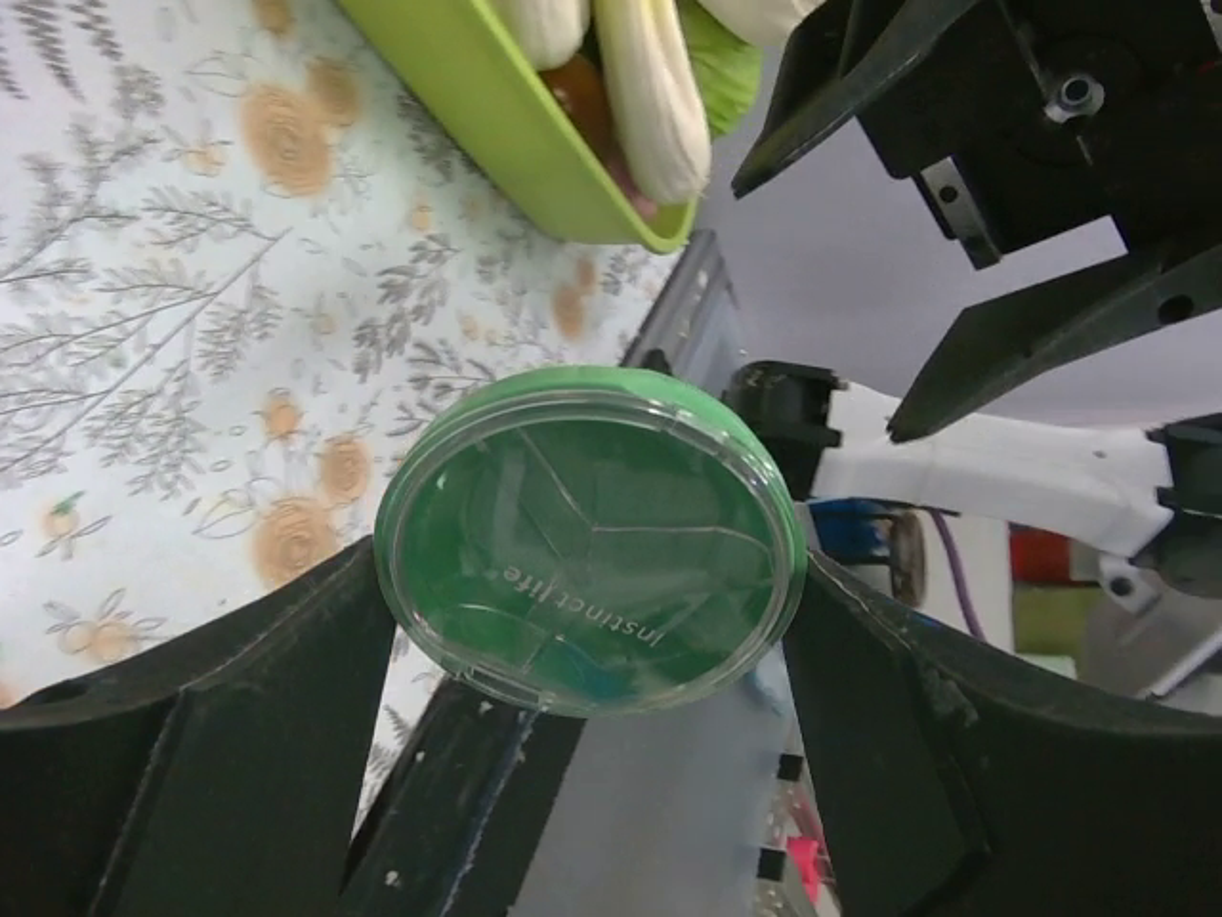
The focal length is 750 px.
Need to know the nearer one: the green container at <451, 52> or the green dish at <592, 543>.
The green dish.
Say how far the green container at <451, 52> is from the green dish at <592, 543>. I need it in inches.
Roughly 11.7 inches.
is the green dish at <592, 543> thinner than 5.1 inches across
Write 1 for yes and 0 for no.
1
